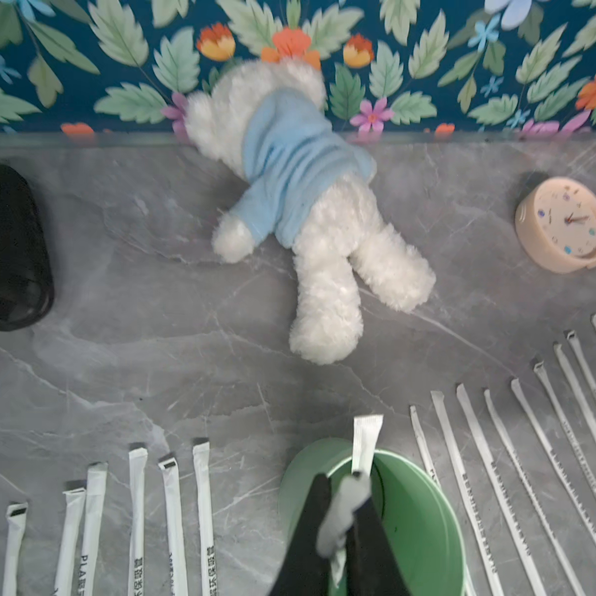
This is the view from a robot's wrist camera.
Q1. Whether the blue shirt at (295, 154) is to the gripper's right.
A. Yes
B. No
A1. B. No

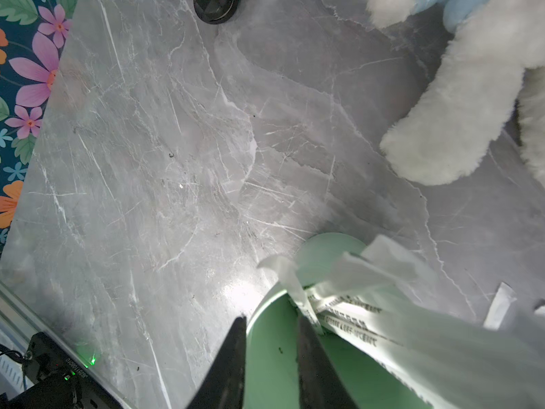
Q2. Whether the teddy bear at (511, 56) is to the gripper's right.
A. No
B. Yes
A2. B. Yes

